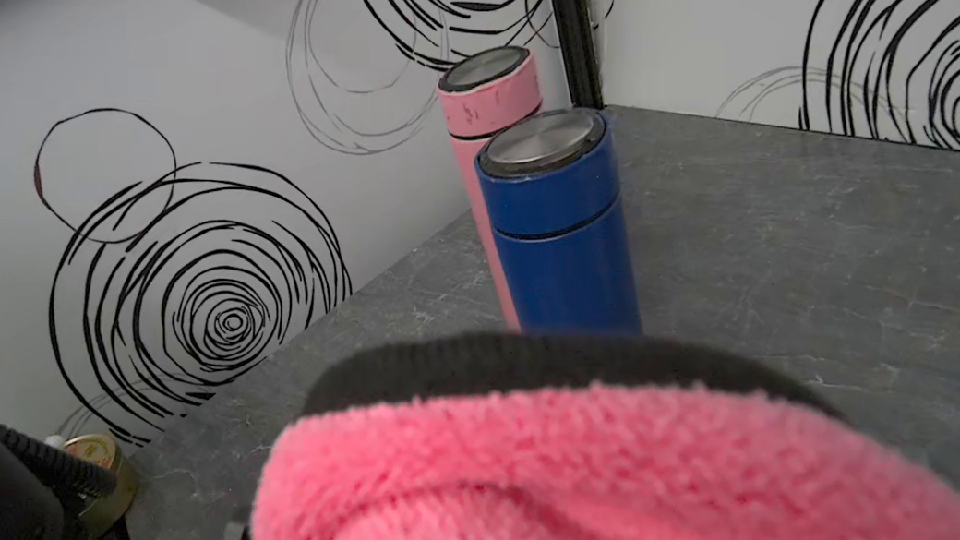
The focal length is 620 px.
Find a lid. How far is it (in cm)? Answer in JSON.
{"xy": [548, 140], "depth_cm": 28.4}
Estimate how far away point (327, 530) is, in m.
0.064
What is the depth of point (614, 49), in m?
0.795
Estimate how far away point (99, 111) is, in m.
0.560
